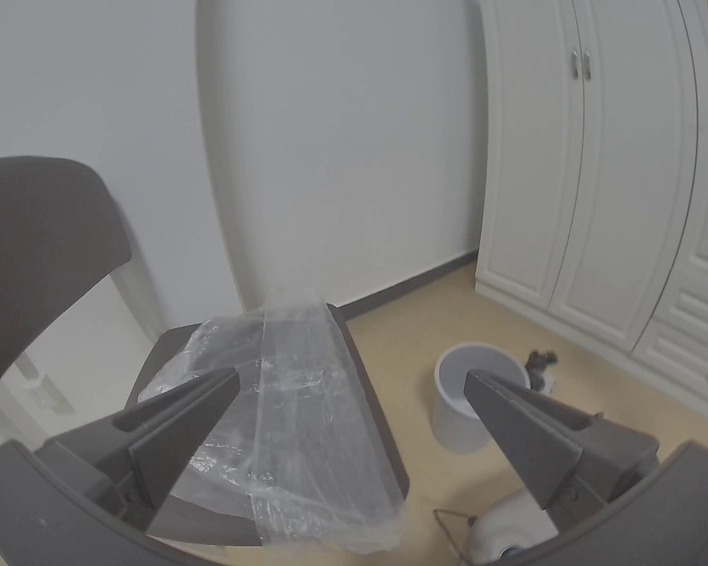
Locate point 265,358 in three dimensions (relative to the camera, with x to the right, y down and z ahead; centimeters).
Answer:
(-11.5, 10.1, 31.1)

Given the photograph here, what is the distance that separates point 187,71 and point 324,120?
0.49m

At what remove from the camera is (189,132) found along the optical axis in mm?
346

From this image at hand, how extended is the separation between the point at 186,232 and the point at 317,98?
0.60 meters

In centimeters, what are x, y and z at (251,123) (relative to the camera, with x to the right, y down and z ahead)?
(-30.7, -46.7, 60.5)

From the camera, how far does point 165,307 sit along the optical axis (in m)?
0.45

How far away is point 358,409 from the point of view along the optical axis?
0.25 m

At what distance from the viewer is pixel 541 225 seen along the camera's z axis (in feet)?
2.67

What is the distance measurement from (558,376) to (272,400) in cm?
97.5

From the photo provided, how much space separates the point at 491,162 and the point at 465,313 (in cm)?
69.0

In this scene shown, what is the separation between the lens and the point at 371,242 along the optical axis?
40.02 inches

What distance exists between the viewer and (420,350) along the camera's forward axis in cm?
94.3

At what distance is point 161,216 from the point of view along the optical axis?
38.3cm

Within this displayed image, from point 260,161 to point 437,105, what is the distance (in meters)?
0.82

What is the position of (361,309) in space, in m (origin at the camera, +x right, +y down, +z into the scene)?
(0.036, 0.123, 1.142)

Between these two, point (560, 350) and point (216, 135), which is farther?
point (560, 350)

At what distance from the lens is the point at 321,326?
1.256 ft

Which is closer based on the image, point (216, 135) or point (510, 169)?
point (216, 135)

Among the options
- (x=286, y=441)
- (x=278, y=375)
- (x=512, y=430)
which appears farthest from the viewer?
(x=278, y=375)

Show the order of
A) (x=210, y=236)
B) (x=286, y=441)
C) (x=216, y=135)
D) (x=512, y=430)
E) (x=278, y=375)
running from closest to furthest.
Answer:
(x=512, y=430) < (x=286, y=441) < (x=278, y=375) < (x=210, y=236) < (x=216, y=135)

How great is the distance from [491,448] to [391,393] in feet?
1.15

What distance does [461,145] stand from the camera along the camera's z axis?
1060mm

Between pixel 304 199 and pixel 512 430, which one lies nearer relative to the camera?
pixel 512 430
